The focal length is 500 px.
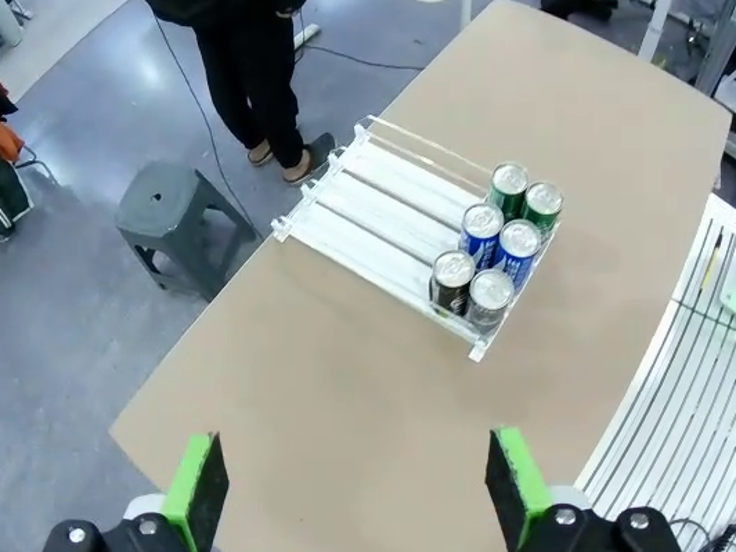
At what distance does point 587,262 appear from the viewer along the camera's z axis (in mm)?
725

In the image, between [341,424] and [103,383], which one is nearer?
[341,424]

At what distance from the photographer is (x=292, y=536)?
60.4 centimetres

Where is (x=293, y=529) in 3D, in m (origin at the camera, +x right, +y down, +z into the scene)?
(-0.099, 0.342, 0.608)

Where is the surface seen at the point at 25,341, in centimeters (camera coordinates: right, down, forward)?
(-145.4, 27.2, 175.2)

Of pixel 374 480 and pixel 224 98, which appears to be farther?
pixel 224 98

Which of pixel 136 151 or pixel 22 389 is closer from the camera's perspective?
pixel 22 389

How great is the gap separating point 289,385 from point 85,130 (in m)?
2.272

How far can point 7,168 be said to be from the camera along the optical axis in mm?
1799

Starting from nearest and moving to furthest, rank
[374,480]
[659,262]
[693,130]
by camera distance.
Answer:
1. [374,480]
2. [659,262]
3. [693,130]

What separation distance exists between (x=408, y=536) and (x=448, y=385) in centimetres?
21.5

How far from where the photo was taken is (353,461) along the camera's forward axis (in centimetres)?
64.2

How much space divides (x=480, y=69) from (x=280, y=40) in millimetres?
673

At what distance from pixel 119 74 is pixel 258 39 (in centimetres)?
165.7

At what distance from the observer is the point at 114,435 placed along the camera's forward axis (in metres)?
0.684

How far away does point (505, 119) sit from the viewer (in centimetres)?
84.9

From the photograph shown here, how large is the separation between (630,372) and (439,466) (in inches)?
12.22

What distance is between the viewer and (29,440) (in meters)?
1.563

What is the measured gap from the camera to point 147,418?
2.263 feet

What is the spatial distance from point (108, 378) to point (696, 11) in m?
3.541

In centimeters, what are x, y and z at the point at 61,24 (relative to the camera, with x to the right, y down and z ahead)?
(-221.8, -184.8, 280.5)

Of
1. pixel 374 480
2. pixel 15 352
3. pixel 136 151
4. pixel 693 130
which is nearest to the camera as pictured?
pixel 374 480

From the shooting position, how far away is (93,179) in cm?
208.8
